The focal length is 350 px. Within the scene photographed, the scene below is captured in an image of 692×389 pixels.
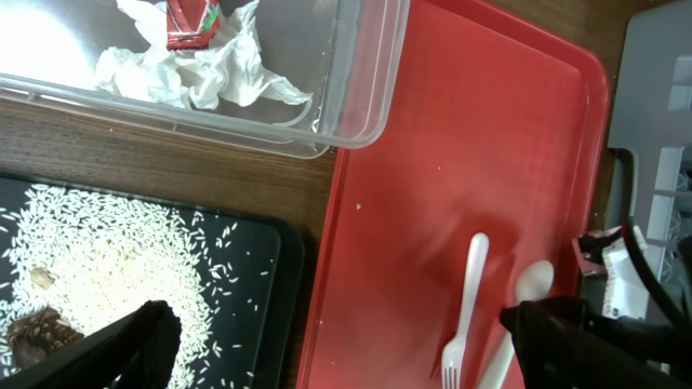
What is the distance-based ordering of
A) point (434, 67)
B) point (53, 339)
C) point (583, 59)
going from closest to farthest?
1. point (53, 339)
2. point (434, 67)
3. point (583, 59)

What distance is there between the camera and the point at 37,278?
22.5cm

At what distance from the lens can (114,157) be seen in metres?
0.240

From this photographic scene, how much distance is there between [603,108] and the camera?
38.7 cm

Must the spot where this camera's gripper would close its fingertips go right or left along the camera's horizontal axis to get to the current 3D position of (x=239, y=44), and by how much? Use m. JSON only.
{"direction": "left", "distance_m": 0.064}

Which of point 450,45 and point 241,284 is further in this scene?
point 450,45

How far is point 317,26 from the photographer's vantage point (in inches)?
11.10

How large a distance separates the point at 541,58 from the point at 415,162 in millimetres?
187

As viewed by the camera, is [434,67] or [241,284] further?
[434,67]

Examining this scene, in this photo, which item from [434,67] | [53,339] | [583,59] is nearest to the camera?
[53,339]

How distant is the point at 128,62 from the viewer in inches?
7.91

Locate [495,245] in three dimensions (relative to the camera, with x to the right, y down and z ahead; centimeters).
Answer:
(15.3, 5.1, 36.0)

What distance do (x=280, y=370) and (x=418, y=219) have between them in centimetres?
17.5

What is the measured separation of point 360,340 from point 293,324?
6.5 cm

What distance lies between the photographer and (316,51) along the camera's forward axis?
0.283 meters

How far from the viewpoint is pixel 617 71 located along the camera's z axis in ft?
1.354

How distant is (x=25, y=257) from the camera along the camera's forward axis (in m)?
0.223

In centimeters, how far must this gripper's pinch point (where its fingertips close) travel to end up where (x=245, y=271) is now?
19.6

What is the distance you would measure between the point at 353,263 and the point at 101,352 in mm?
245

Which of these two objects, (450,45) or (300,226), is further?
(450,45)

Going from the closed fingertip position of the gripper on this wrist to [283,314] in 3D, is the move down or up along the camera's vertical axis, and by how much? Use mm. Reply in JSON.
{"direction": "down", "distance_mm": 63}

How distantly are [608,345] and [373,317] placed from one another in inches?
10.24

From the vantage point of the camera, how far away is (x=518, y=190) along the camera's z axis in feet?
1.201

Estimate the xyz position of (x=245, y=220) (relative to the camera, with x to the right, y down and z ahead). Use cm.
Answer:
(-7.8, 1.9, 27.1)

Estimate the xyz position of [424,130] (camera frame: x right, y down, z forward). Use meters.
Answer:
(0.071, -0.060, 0.322)

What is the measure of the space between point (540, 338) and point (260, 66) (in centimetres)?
20.6

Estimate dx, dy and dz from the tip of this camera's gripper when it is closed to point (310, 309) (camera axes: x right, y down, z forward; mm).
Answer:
(-29, 61, 196)
